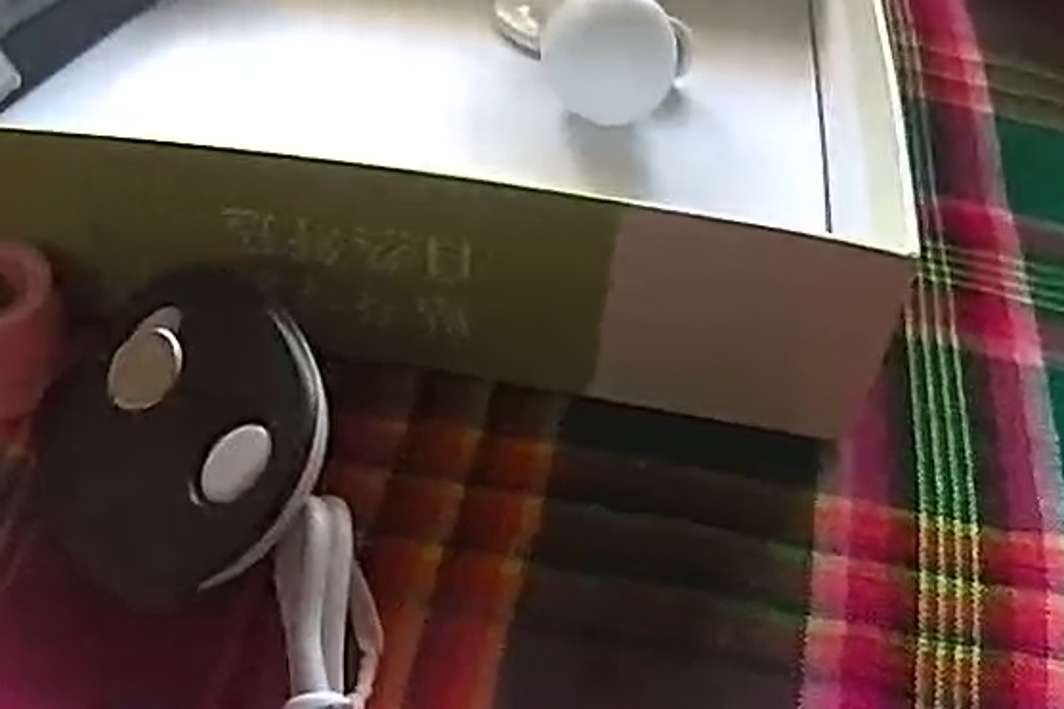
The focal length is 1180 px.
To be in the horizontal centre of the wrist-camera image, the black disc would need to be nudged to the right.
If the robot picked up the shallow box seen at (x=459, y=260), it would carry it to the black disc by moving it to the left in the frame.
Looking at the image, the shallow box seen at (x=459, y=260) is positioned relative to the black disc in this vertical direction: up.
